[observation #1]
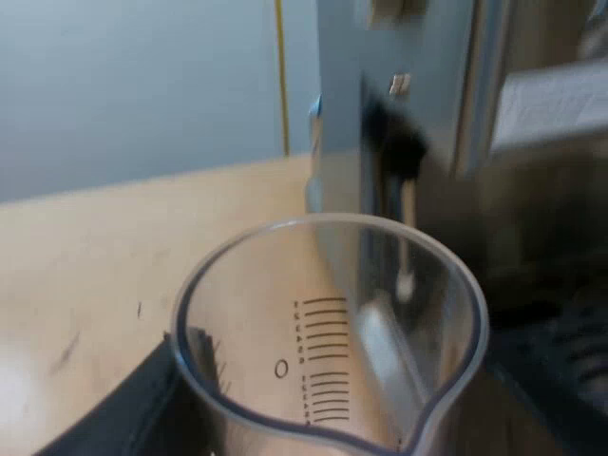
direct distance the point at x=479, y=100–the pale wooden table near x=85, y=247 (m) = 0.456
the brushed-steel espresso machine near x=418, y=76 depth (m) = 0.248
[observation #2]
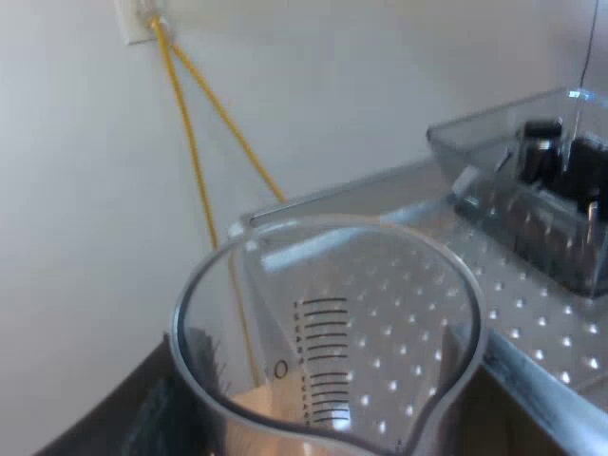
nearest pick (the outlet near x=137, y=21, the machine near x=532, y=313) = machine
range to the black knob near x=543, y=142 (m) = 0.387
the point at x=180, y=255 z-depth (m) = 1.090
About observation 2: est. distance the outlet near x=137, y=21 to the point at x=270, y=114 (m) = 0.286
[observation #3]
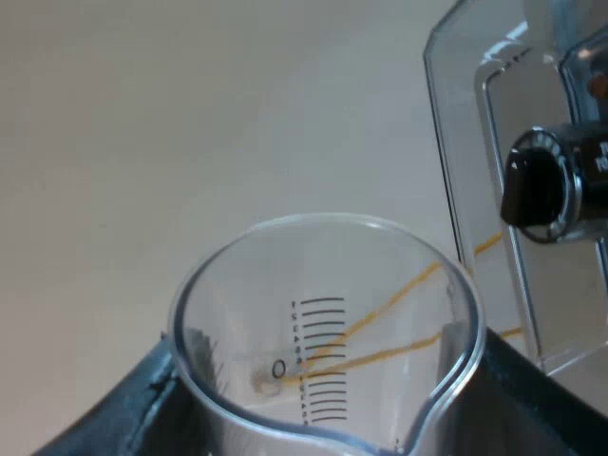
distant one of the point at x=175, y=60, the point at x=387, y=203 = point at x=387, y=203
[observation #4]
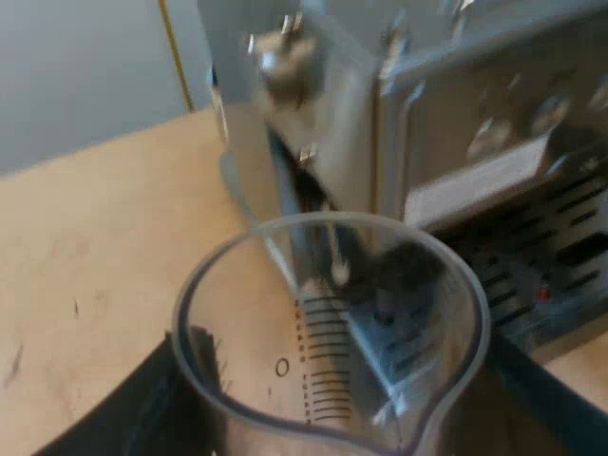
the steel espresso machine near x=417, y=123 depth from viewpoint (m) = 0.200
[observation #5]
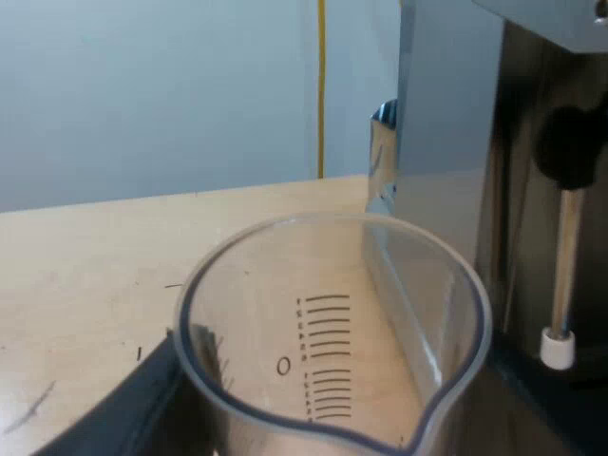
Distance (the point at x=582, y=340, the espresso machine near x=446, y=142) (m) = 0.119
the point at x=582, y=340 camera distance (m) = 0.286
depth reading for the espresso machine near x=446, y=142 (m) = 0.272
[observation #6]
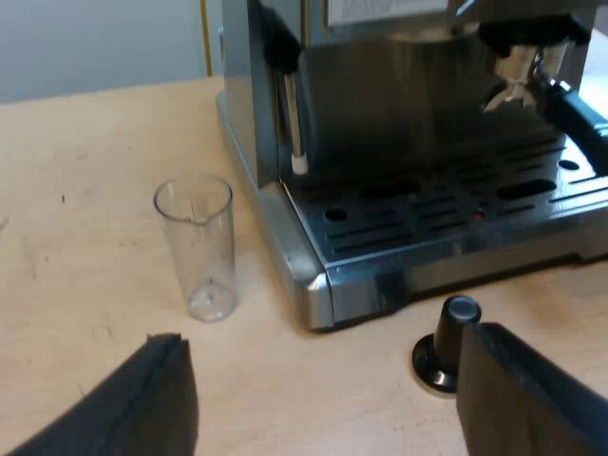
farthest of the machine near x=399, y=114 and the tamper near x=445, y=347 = machine
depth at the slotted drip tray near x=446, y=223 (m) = 0.452
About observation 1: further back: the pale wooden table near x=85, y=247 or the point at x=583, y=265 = pale wooden table near x=85, y=247
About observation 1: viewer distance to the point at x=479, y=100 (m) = 0.211
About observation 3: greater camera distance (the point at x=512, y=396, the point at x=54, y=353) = point at x=54, y=353
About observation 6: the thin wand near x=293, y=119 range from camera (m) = 0.436
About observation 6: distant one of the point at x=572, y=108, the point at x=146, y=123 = point at x=146, y=123
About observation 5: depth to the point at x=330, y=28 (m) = 0.877
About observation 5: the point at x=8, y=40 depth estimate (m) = 0.786
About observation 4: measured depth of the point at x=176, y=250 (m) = 0.546
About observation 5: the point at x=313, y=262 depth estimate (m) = 0.125
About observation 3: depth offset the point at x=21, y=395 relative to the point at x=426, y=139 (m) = -0.197
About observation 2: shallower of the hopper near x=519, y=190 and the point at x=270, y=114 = hopper near x=519, y=190
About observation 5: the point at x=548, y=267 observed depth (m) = 0.243
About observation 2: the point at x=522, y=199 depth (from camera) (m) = 0.355
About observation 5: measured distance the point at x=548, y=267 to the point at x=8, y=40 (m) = 0.798
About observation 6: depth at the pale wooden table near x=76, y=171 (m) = 0.586
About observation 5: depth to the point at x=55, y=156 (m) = 0.875
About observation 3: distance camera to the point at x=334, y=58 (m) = 0.828
